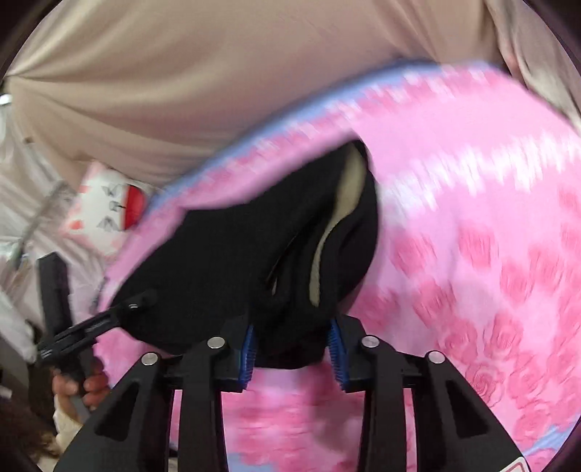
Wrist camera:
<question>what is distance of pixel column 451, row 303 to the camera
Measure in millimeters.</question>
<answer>It's 118 mm away.</answer>
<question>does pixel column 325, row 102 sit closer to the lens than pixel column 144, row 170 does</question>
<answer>Yep</answer>
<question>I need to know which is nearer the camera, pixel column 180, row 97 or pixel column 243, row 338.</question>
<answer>It's pixel column 243, row 338.</answer>
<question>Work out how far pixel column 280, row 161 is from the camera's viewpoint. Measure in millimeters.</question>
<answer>Roughly 385 mm from the viewpoint.</answer>
